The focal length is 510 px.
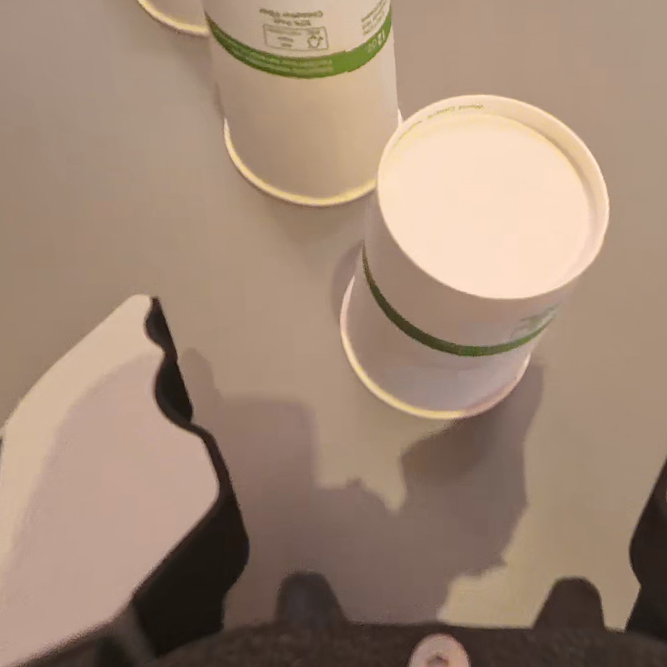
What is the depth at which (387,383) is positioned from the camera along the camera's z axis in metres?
0.211

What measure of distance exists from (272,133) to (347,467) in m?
0.142

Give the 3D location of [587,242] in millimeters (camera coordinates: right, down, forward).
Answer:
(68, -24, 124)

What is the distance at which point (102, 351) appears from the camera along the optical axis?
10.8 centimetres

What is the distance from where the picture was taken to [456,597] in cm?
19.9

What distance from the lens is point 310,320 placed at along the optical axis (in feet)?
0.780

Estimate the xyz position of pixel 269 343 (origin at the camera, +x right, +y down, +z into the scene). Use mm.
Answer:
(-24, 4, 236)

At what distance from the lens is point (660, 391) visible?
21.5 centimetres

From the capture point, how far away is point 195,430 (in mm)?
89

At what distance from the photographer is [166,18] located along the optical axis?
0.953ft

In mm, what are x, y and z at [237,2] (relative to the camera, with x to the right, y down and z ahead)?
(-28, -106, 171)

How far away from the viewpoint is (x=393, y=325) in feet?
0.528

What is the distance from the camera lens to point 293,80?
19.1 cm
